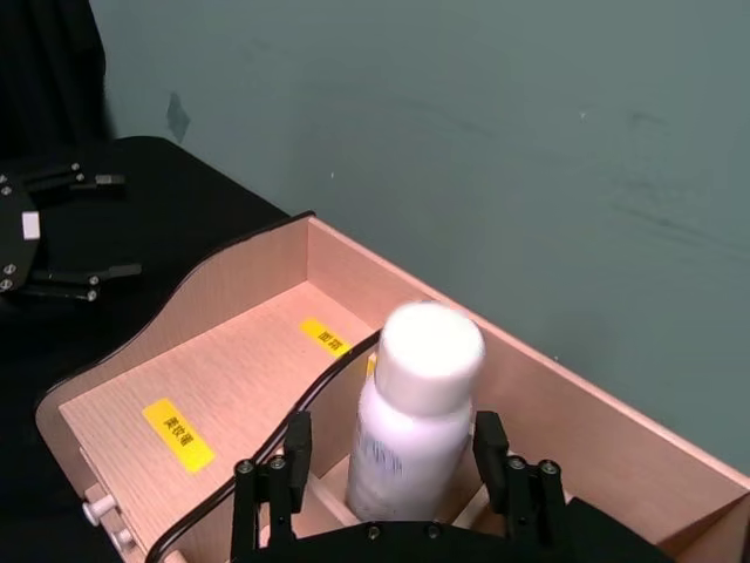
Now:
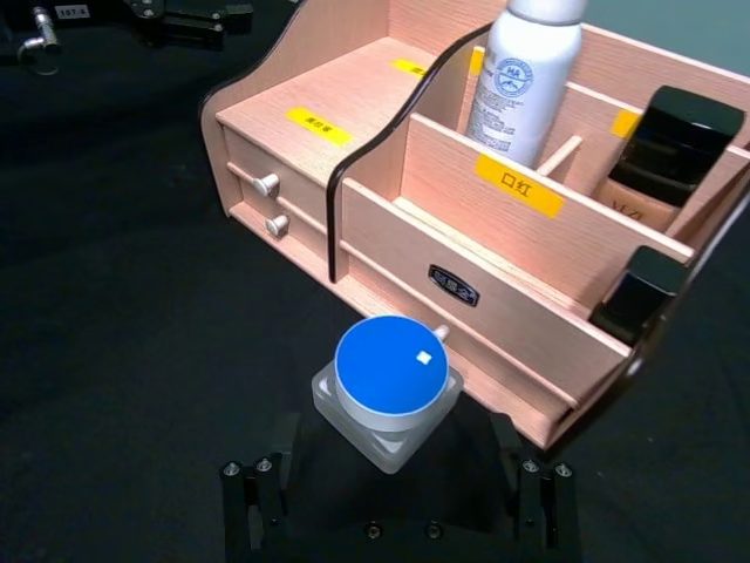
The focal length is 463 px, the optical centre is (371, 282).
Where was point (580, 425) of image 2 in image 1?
out of view
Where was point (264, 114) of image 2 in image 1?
[117, 409]
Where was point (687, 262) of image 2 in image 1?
out of view
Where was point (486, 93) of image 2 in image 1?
[356, 460]
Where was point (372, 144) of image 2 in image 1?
[217, 496]
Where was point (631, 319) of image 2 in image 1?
out of view
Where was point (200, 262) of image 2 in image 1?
out of view
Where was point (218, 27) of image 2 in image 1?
[92, 295]
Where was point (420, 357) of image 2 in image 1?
out of view
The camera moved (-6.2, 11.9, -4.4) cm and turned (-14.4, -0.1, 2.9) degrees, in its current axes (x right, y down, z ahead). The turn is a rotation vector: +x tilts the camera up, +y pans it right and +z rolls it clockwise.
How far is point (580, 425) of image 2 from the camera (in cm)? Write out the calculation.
Match in image 1: out of view, so can't triangulate
Depth: about 20.5 cm
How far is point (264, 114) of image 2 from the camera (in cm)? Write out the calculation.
Match in image 1: (117, 409)
Lens distortion: small
Corrected for the turn = (117, 409) rotated by (14.4, 0.1, -2.9) degrees = (131, 302)
Parallax in y = 302 - 114 = 188 px
Pixels from centre = 302 - 282 = 20 px
Depth = (focal length * move down - pixels from centre * move ahead) / parallax = (463 * 11.9 - 20 * (-4.4)) / 188 = (5509.7 - (-88)) / 188 = 5597.7 / 188 = 29.8 cm
